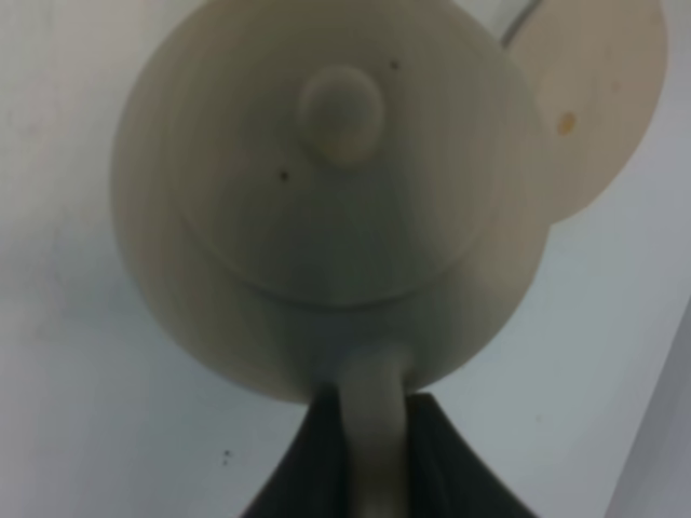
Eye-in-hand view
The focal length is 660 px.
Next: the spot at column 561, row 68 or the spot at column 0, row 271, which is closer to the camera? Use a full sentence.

Comparing the spot at column 561, row 68 and the spot at column 0, row 271, the smaller distance from the camera belongs to the spot at column 0, row 271.

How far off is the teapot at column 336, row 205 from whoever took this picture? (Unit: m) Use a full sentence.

Looking through the camera, the teapot at column 336, row 205 is about 0.201 meters away.

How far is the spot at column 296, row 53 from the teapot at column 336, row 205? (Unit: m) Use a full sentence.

Measured in 3D, the distance from the spot at column 296, row 53 to the teapot at column 336, row 205 is 0.046 meters.

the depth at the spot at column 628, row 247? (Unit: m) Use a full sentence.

From the lens, the spot at column 628, row 247 is about 0.368 meters away.

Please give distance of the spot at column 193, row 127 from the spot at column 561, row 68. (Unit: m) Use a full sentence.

Measured point to point, the spot at column 193, row 127 and the spot at column 561, row 68 are 0.159 meters apart.

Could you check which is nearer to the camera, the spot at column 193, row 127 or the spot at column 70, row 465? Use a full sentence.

Between the spot at column 193, row 127 and the spot at column 70, row 465, the one that comes first in depth is the spot at column 193, row 127.

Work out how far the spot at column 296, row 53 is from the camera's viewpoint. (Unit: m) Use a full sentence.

The depth at the spot at column 296, row 53 is 0.194 meters.

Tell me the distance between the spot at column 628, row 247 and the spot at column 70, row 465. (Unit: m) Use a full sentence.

The distance of the spot at column 628, row 247 from the spot at column 70, row 465 is about 0.298 meters.

